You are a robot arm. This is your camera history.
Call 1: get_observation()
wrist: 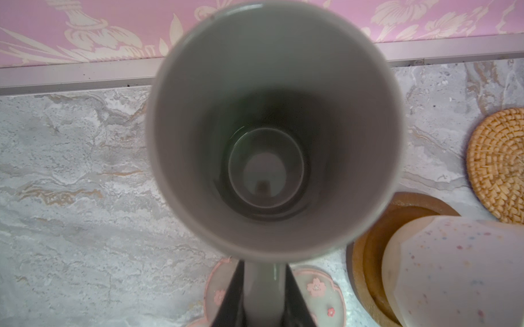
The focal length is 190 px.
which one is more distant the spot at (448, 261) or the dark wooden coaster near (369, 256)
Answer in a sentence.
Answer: The dark wooden coaster near (369, 256) is further away.
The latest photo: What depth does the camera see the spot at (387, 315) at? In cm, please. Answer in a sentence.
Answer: The camera is 15.8 cm from the spot at (387, 315).
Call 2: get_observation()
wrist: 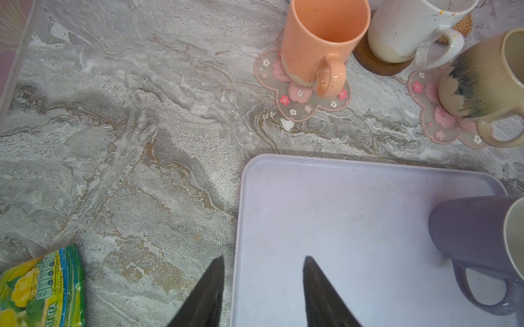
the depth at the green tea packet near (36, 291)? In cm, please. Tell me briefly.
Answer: Depth: 20.6 cm.
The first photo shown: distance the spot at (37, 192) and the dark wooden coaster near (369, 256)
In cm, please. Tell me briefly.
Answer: About 29.9 cm, straight-line.
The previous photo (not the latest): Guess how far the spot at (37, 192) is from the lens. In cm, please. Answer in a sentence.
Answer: The spot at (37, 192) sits about 17.9 cm away.
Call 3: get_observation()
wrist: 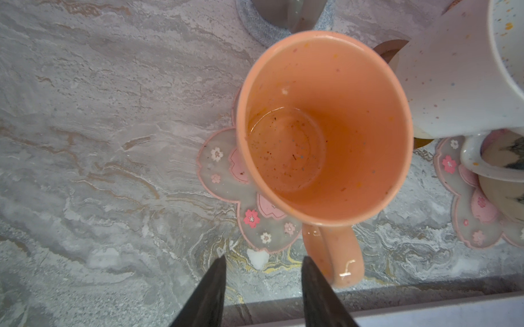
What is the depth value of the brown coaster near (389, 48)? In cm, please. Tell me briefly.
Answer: 19.7 cm.
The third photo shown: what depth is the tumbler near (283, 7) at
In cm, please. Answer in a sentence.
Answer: Its depth is about 16.3 cm.
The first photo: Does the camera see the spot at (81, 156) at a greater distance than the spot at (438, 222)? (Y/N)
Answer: Y
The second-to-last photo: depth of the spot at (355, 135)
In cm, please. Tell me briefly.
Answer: About 28.7 cm.
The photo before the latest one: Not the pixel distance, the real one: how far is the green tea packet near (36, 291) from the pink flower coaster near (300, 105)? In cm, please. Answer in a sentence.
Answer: I get 36.8 cm.
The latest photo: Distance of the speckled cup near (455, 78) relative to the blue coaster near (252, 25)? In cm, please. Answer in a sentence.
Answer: The distance is about 16.5 cm.
